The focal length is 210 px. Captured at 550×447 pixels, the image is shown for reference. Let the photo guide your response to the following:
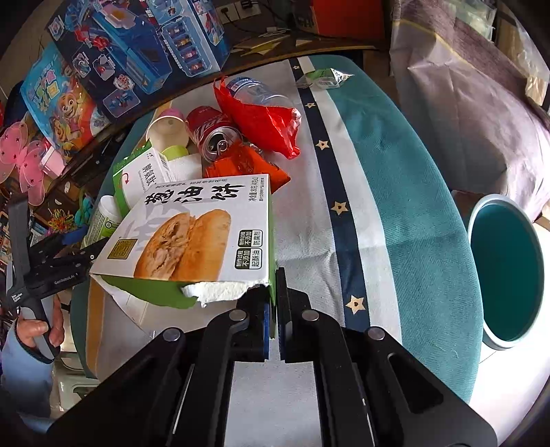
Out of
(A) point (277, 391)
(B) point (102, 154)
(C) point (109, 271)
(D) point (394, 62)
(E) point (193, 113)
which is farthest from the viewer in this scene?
(B) point (102, 154)

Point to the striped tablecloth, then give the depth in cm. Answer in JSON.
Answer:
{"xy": [405, 206], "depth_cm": 17.6}

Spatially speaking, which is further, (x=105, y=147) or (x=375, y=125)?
(x=105, y=147)

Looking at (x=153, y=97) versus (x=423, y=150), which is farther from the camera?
(x=153, y=97)

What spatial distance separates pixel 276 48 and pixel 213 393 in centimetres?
63.1

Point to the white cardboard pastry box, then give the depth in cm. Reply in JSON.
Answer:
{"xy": [192, 237], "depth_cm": 11.2}

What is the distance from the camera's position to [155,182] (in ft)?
0.690

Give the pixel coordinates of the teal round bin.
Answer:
(508, 271)

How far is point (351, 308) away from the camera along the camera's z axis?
0.151 meters

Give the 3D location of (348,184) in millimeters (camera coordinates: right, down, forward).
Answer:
(78, -38, 203)

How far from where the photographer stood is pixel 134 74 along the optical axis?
37.0 cm

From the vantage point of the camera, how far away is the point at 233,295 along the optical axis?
95 millimetres

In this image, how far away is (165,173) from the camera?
0.218m

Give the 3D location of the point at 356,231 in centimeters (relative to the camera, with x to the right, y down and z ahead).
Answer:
(7.6, 0.9, 17.8)

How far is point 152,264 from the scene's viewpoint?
0.098 meters

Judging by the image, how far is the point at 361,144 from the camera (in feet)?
0.730

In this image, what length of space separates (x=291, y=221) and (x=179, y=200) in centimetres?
10.5

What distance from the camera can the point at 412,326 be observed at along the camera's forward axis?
5.05 inches

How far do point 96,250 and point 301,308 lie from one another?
239 millimetres

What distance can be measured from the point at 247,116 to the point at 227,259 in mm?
162
